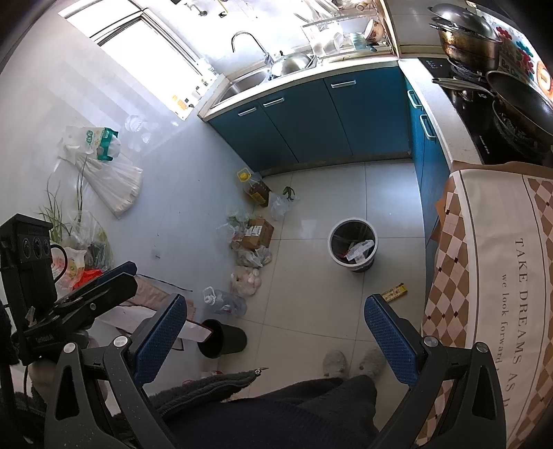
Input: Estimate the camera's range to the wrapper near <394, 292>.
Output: ~95.5 cm
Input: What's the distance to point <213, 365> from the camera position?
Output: ~123.8 cm
